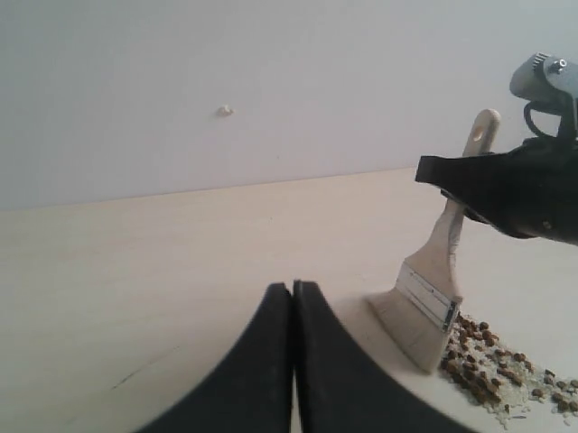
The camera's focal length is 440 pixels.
Prompt: Is the camera more than 10 cm away from the spot at column 489, row 173? (yes/no)
Response: yes

Prompt: For the paint brush at column 433, row 298 and the spot at column 314, row 112, whose distance to the camera is larger?
Response: the spot at column 314, row 112

Prompt: Looking at this photo, what's the depth of the spot at column 320, row 391?
Response: ~7 cm

Prompt: Which one's further back, the beans at column 496, row 369 or the spot at column 200, row 68?
Response: the spot at column 200, row 68

